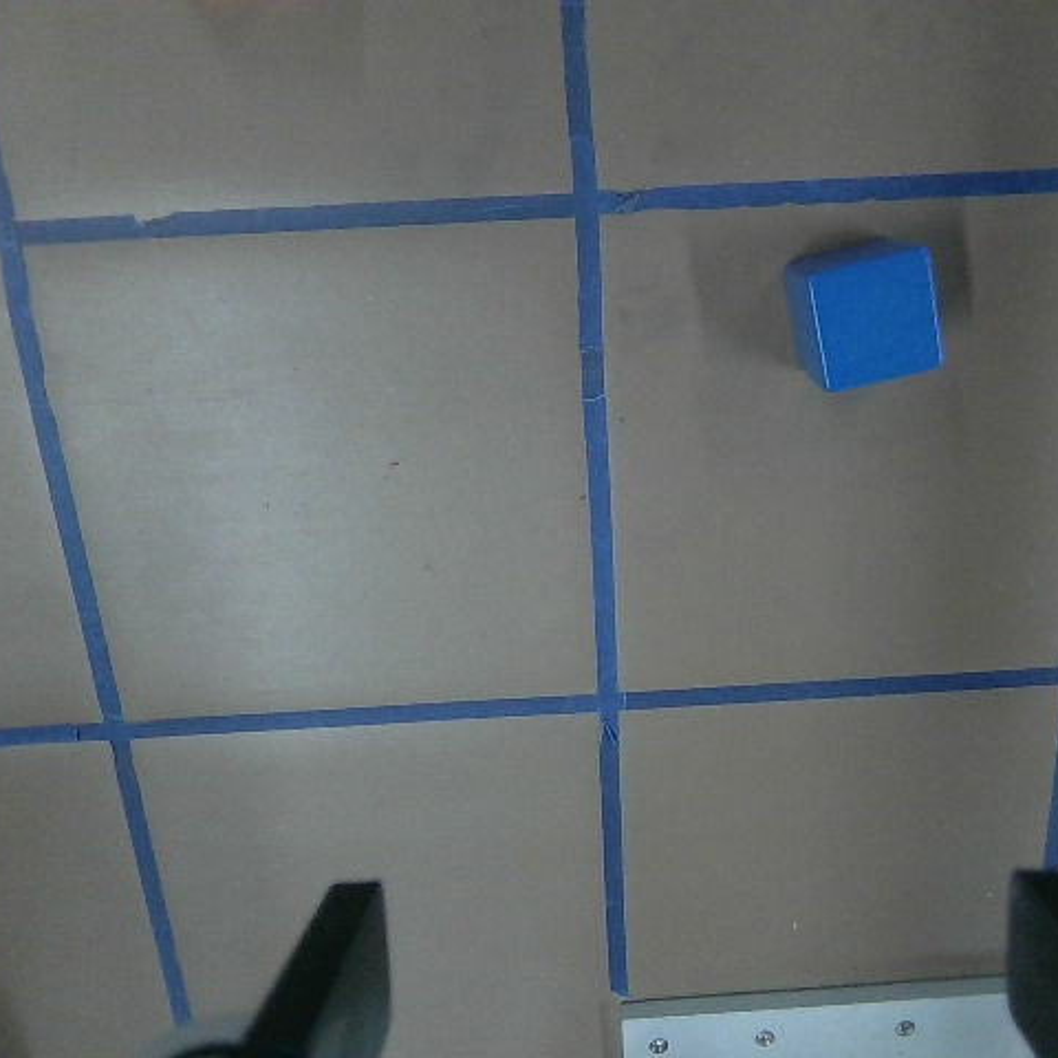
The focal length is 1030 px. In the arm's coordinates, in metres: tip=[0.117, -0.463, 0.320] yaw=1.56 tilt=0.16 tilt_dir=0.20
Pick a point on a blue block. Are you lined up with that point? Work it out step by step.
Blue block: at (862, 298)
Going straight down, the gripper lands at: (617, 468)
Offset right in the image ≈ 0.097 m
Offset up in the image ≈ 0.078 m
Image right, in the arm's axes = (cos(yaw), sin(yaw)) = (cos(1.56), sin(1.56)) = (0.011, 1.000)
Image up, in the arm's axes = (-sin(yaw), cos(yaw)) = (-1.000, 0.011)
Move = offset right · image right + offset up · image up = 0.097 · (0.011, 1.000) + 0.078 · (-1.000, 0.011) = (-0.077, 0.098) m
Target = tip + move = (0.117, -0.463) + (-0.077, 0.098) = (0.040, -0.365) m
Length of the move = √((-0.077)² + 0.098²) = 0.125 m
Lined up (within 0.02 m)? 0.125 ≥ 0.02, so no
